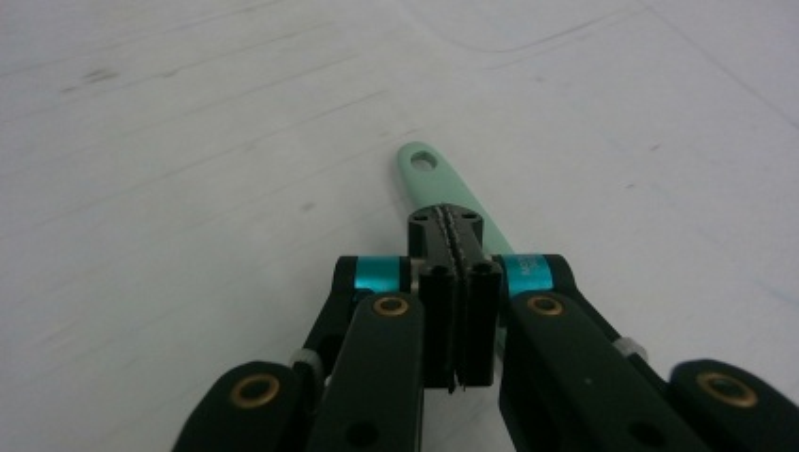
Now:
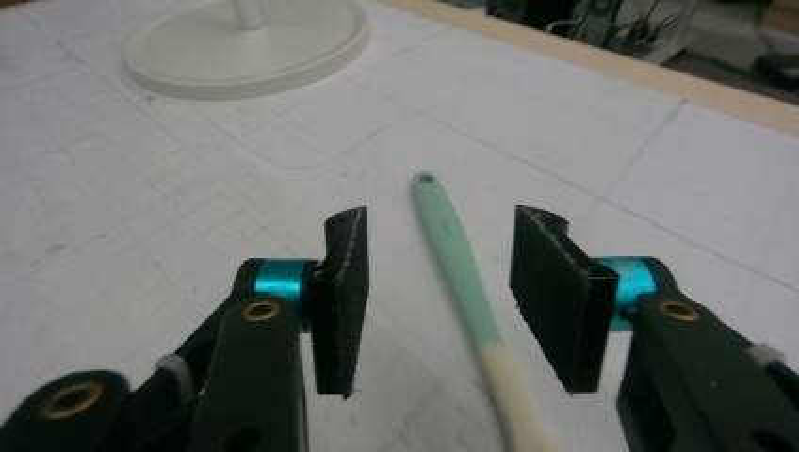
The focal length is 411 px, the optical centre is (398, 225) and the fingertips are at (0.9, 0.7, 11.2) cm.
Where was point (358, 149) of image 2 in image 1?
[561, 43]
